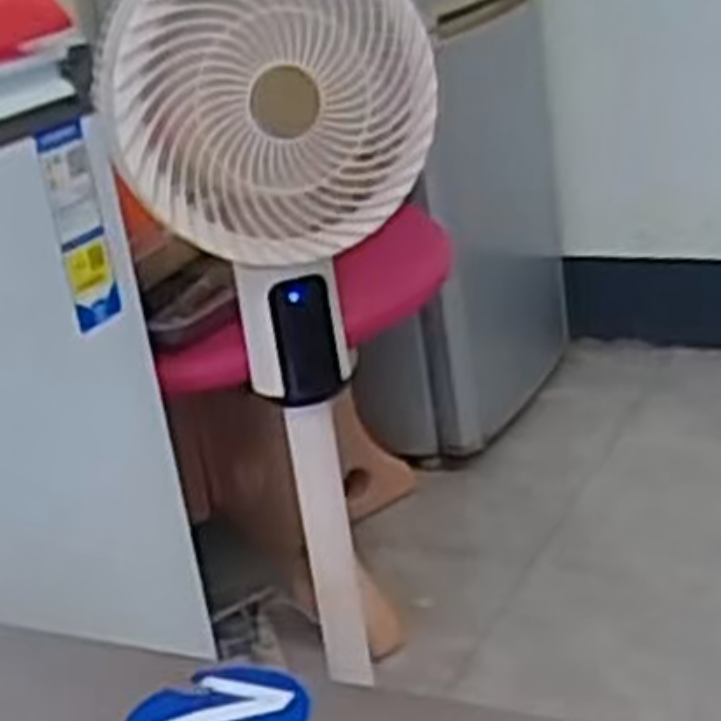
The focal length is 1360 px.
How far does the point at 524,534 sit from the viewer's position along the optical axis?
2133mm

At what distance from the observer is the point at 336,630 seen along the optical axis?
1.826 metres

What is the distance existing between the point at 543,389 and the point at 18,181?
144.9cm

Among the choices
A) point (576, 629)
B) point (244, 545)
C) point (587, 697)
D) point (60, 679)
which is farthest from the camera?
point (244, 545)

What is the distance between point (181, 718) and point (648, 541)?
134.7 cm

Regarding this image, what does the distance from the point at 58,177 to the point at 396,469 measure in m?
1.096

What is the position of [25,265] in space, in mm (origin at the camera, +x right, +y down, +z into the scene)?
(-302, -86, 1263)

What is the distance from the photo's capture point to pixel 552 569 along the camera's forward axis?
2.032 metres

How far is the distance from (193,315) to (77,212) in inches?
11.41

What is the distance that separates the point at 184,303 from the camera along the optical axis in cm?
161.0

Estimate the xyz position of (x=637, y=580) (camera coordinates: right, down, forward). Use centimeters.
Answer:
(41.1, 32.6, 198.0)

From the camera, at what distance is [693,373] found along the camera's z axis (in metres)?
2.533

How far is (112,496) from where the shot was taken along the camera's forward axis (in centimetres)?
144.0

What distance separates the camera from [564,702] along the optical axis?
1.665 meters

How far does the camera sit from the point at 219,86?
0.962 metres

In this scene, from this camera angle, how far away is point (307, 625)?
1903mm

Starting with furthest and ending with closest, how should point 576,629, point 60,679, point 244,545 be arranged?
point 244,545 > point 576,629 > point 60,679

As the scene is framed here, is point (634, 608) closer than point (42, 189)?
No

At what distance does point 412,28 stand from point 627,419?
153.9 cm

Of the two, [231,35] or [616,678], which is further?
[616,678]

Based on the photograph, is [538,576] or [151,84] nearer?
[151,84]

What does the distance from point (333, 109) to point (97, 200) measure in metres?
0.404

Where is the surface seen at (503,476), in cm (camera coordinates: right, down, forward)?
(24.5, 20.0, 231.1)
